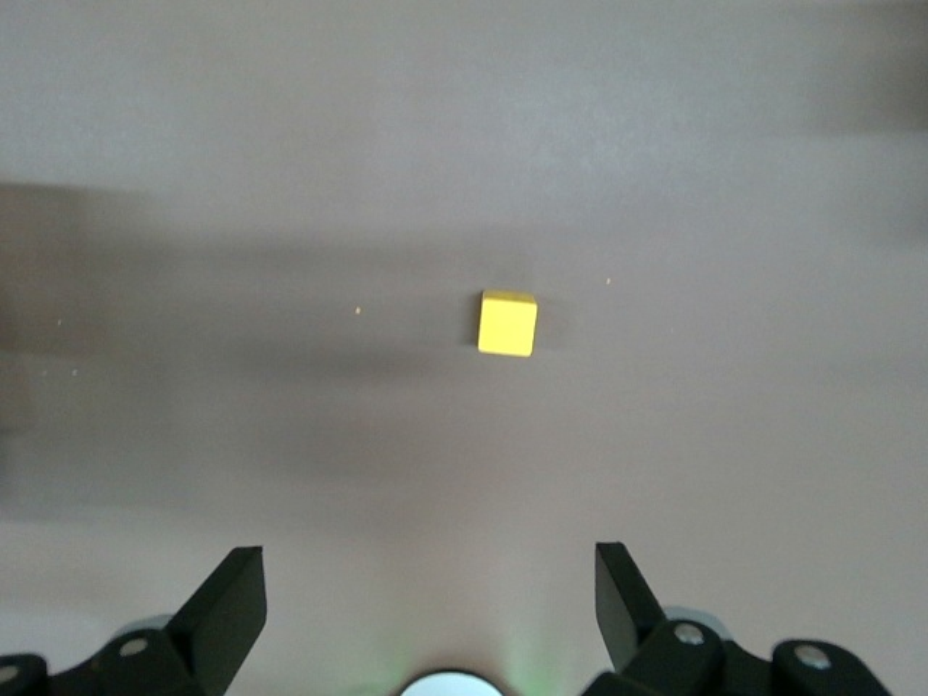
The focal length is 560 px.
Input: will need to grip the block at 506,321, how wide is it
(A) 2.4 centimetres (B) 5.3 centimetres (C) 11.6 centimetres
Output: B
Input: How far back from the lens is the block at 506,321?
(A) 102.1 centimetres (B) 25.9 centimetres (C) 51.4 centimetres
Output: C
